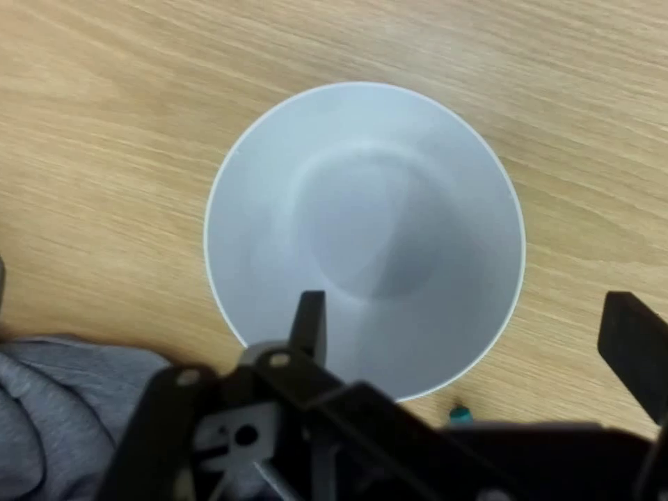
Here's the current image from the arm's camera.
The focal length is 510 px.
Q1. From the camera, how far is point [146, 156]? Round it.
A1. 35cm

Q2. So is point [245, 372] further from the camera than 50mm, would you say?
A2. Yep

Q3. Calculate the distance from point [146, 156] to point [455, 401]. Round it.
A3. 27cm

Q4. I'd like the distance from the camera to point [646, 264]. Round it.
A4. 30cm

